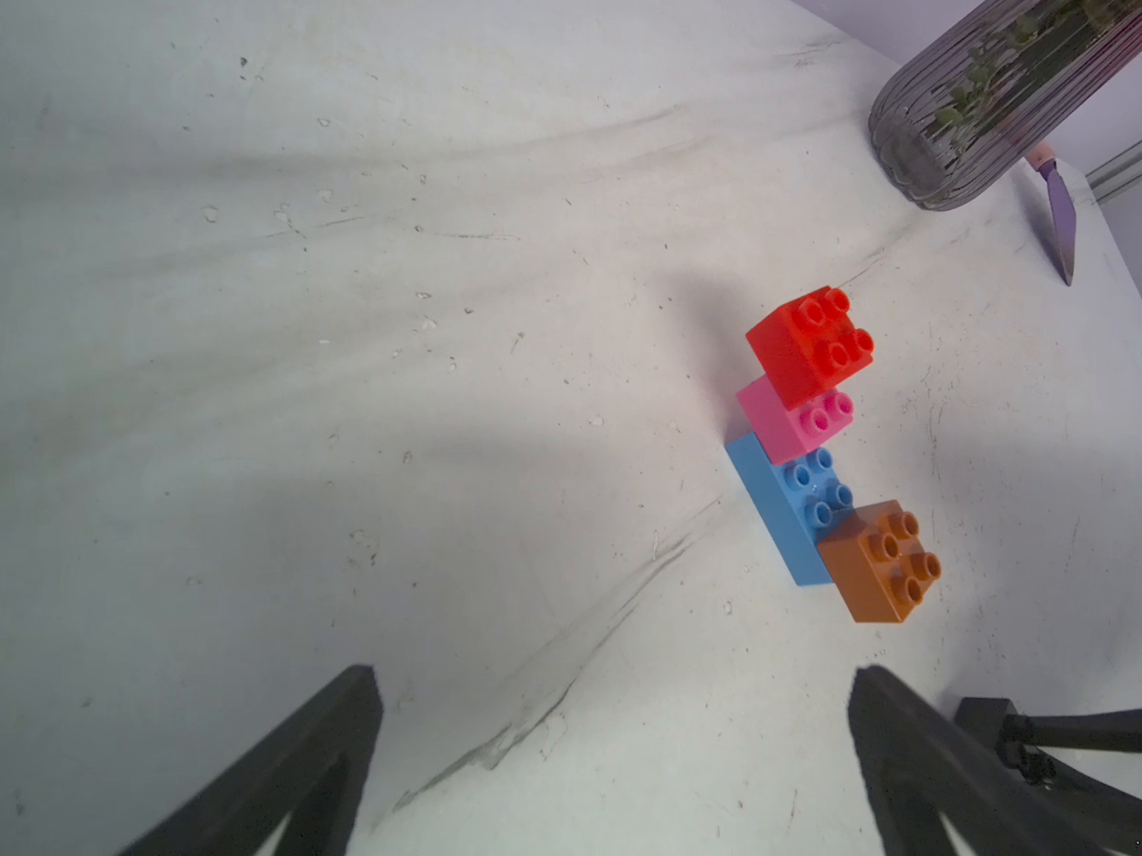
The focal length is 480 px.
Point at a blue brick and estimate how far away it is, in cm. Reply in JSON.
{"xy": [801, 497], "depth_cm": 19.3}
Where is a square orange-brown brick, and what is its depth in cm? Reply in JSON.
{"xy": [882, 568], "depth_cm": 17.4}
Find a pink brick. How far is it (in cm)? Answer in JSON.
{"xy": [791, 432], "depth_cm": 17.8}
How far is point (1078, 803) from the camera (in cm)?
17.1
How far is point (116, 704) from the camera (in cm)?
10.9
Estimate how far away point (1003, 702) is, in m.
0.21
